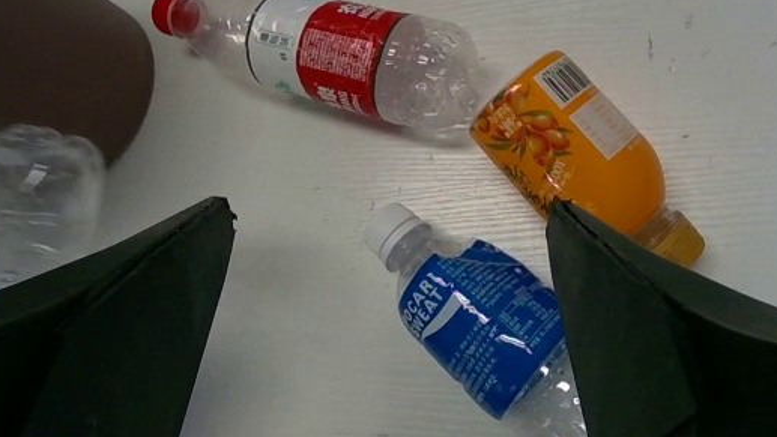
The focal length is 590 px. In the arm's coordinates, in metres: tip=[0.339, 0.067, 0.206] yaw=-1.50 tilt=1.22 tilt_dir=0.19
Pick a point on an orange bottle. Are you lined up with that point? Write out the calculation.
Orange bottle: at (561, 141)
Going straight down, the gripper lands at: (496, 270)
Offset right in the image: about 0.035 m
Offset up in the image: about 0.054 m
Image right, in the arm's axes = (cos(yaw), sin(yaw)) = (cos(-1.50), sin(-1.50)) = (0.071, -0.997)
Image up, in the arm's axes = (-sin(yaw), cos(yaw)) = (0.997, 0.071)
Move = offset right * image right + offset up * image up = 0.035 * (0.071, -0.997) + 0.054 * (0.997, 0.071) = (0.056, -0.031) m
Goal = tip + move = (0.339, 0.067) + (0.056, -0.031) = (0.395, 0.036) m
Length of the move = sqrt(0.056^2 + (-0.031)^2) = 0.064 m
Lined up (within 0.02 m)? 0.064 >= 0.02, so no
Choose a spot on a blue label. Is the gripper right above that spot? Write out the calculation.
Blue label: at (484, 317)
Going straight down, the gripper lands at: (496, 270)
Offset right in the image: about -0.004 m
Offset up in the image: about -0.021 m
Image right, in the arm's axes = (cos(yaw), sin(yaw)) = (cos(-1.50), sin(-1.50)) = (0.071, -0.997)
Image up, in the arm's axes = (-sin(yaw), cos(yaw)) = (0.997, 0.071)
Move = offset right * image right + offset up * image up = -0.004 * (0.071, -0.997) + (-0.021) * (0.997, 0.071) = (-0.021, 0.002) m
Goal = tip + move = (0.339, 0.067) + (-0.021, 0.002) = (0.318, 0.069) m
Length of the move = sqrt((-0.021)^2 + 0.002^2) = 0.021 m
Lined up (within 0.02 m)? 0.021 >= 0.02, so no
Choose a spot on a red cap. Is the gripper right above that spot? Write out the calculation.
Red cap: at (175, 17)
Going straight down, the gripper lands at: (496, 270)
Offset right in the image: about -0.209 m
Offset up in the image: about 0.173 m
Image right, in the arm's axes = (cos(yaw), sin(yaw)) = (cos(-1.50), sin(-1.50)) = (0.071, -0.997)
Image up, in the arm's axes = (-sin(yaw), cos(yaw)) = (0.997, 0.071)
Move = offset right * image right + offset up * image up = -0.209 * (0.071, -0.997) + 0.173 * (0.997, 0.071) = (0.158, 0.221) m
Goal = tip + move = (0.339, 0.067) + (0.158, 0.221) = (0.497, 0.288) m
Length of the move = sqrt(0.158^2 + 0.221^2) = 0.272 m
Lined up (within 0.02 m)? 0.272 >= 0.02, so no
